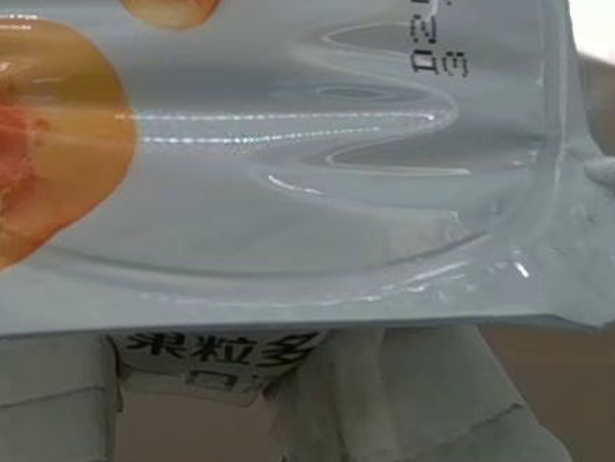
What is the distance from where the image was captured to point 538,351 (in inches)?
35.21

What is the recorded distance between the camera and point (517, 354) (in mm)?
886

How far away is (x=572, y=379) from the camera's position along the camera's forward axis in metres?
0.919

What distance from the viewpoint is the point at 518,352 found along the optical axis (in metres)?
0.888

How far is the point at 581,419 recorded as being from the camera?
3.166ft
